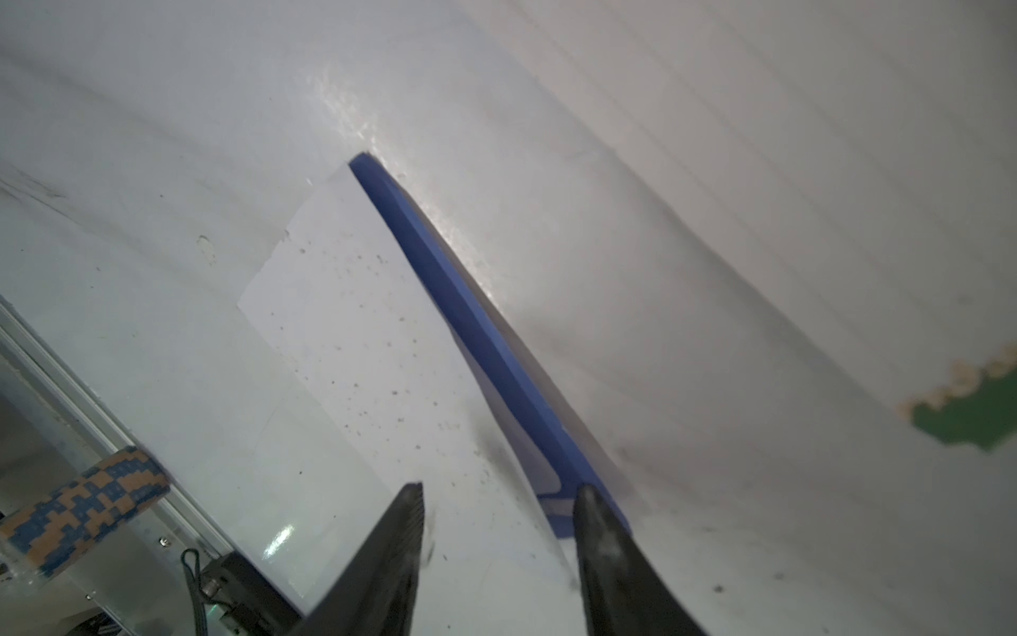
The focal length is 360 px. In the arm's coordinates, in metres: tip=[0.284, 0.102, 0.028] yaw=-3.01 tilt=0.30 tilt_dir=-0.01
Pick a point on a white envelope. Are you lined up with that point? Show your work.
White envelope: pixel (340, 308)
Spot straight below the gripper: (518, 448)
Offset right in the image ≈ -0.062 m
Offset up in the image ≈ 0.036 m
Image right, in the arm's axes = (cos(yaw), sin(yaw)) = (cos(-3.01), sin(-3.01)) = (-0.991, -0.131)
Image up, in the arm's axes = (-sin(yaw), cos(yaw)) = (0.131, -0.991)
Move = offset right × image right + offset up × image up = -0.062 × (-0.991, -0.131) + 0.036 × (0.131, -0.991) = (0.066, -0.028) m
Target = tip + move = (0.284, 0.102) + (0.066, -0.028) = (0.350, 0.074) m
Length of the move = √(0.066² + (-0.028)²) = 0.072 m
Lined up (within 0.02 m)? 0.072 ≥ 0.02, so no
